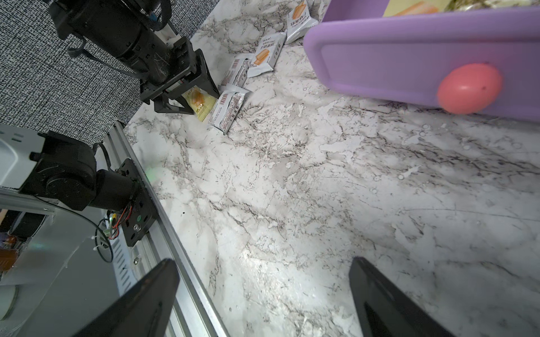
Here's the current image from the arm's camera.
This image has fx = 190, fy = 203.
1. To slide the pink round knob to the nearest side edge of the photo, which way should it move, right or left?
Right
2. A person stands in front of the camera, facing it. Which of their hands, left or right, is farther from the pink round knob?
Right
3. Which direction should the pink round knob be pushed, away from the camera or toward the camera, so it ends up the same distance from the lens as the yellow packet at pixel 201,101?
Away from the camera
4. Is the purple drawer at pixel 374,56 more or less of a hazard to an arm working on the right side of the view than to one on the left?
More
